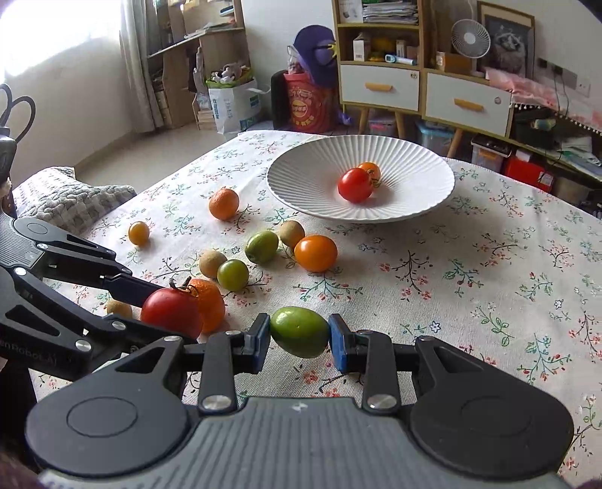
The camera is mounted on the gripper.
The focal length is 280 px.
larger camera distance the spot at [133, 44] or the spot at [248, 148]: the spot at [133, 44]
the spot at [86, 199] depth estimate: 36.1 cm
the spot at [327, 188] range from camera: 32.4 cm
